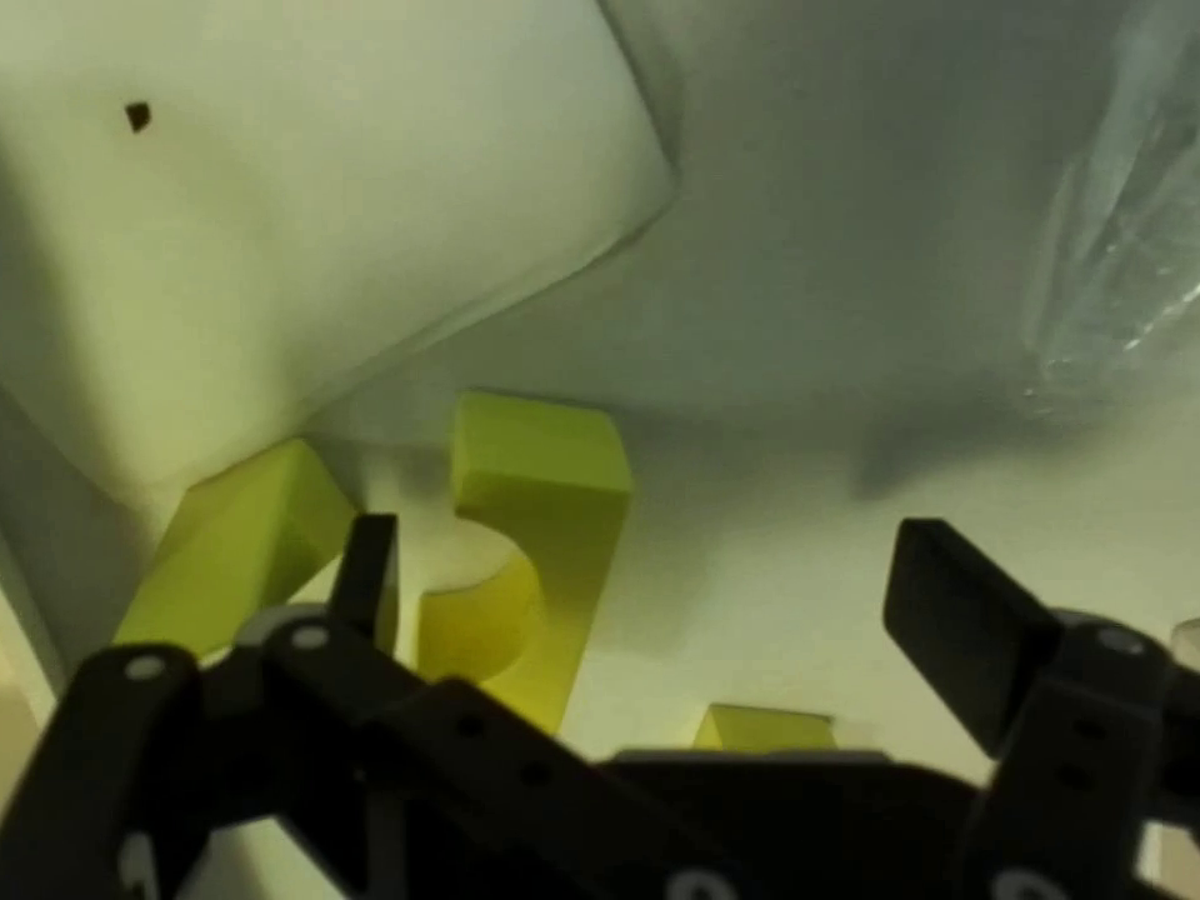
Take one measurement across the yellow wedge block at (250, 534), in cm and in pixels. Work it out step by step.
Physical span ≈ 5.1 cm
Edges: (114, 639), (330, 474)
Apparent span = √((330 − 114)² + (639 − 474)²) = 272 px
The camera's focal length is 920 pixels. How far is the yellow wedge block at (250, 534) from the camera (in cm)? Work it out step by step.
Depth = focal length × physical span / apparent span = 920 × 5.1 / 272 = 17.2 cm
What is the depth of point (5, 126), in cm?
14.9
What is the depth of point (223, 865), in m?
0.247
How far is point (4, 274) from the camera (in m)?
0.162
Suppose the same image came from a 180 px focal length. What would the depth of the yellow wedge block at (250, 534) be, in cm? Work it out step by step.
Depth = focal length × physical span / apparent span = 180 × 5.1 / 272 = 3.4 cm
